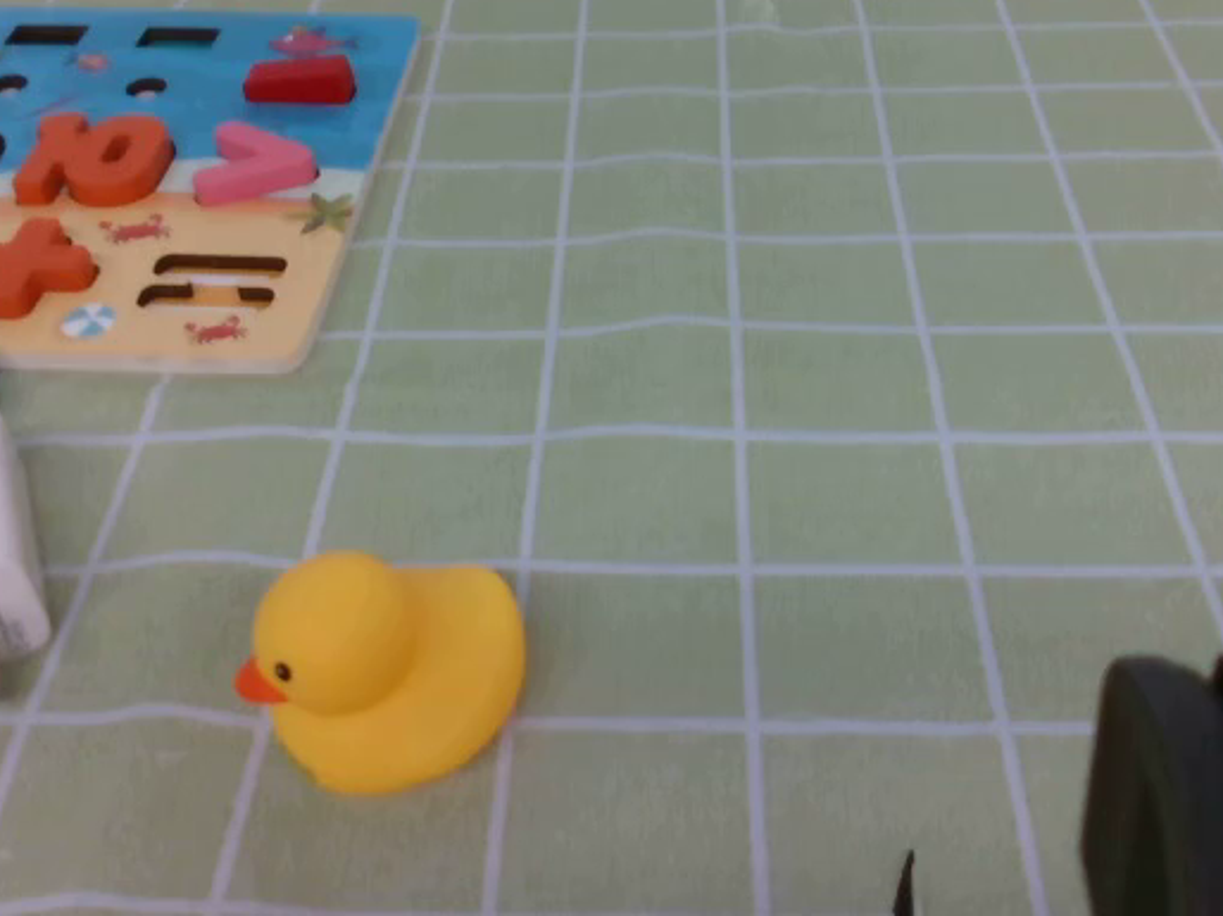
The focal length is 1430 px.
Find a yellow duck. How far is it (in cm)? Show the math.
Position in the image: (384, 667)
Edge pixels: (251, 660), (518, 693)
Size in the image = sqrt((518 - 251)^2 + (693 - 660)^2) = 269 px
Real size: about 5.2 cm
Distance = focal length * real size / size in the image = 1430 * 5.2 / 269 = 27.6 cm
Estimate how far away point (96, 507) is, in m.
0.339
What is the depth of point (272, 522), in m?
0.335
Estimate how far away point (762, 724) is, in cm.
29.4
